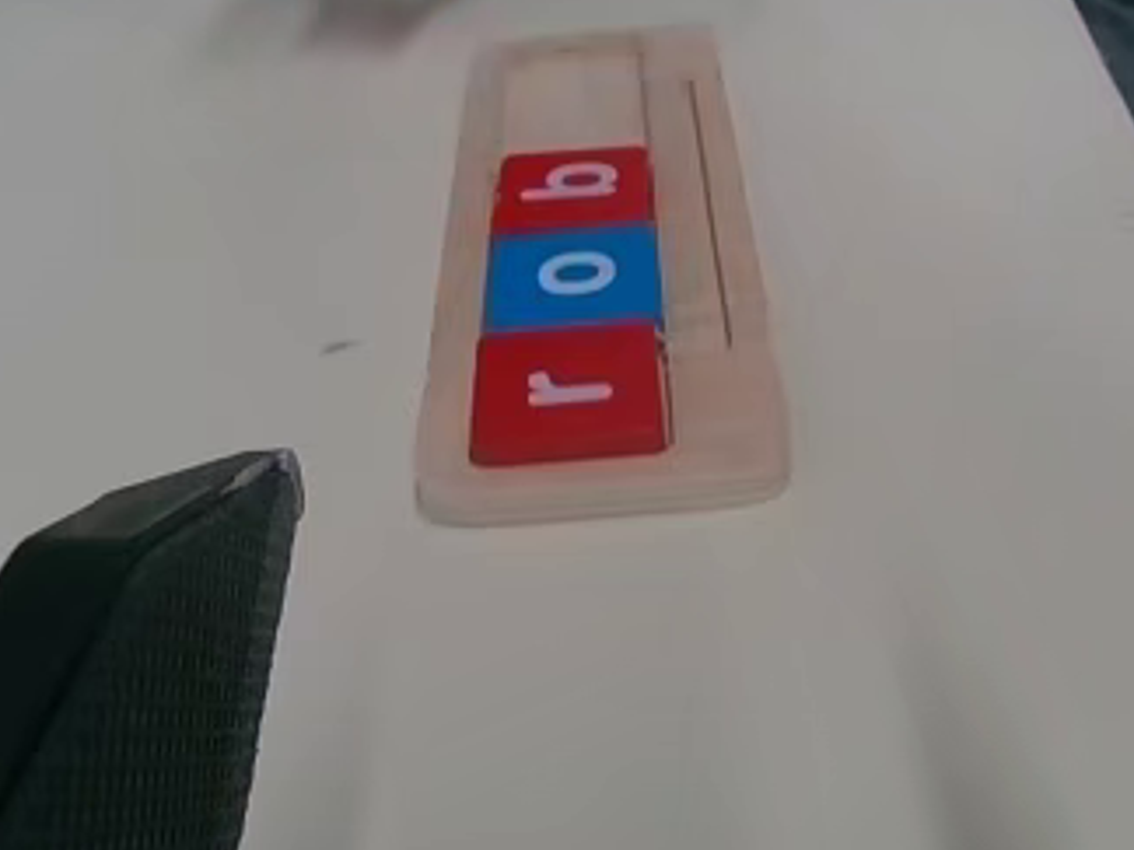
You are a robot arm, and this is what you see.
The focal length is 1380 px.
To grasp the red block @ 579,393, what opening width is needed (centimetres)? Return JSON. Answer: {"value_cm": 3.3}
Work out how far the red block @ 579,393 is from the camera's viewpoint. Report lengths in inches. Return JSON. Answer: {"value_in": 9.3}
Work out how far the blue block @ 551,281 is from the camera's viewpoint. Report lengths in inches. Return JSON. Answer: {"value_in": 10.3}
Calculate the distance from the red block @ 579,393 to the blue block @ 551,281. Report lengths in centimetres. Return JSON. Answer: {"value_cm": 3.5}
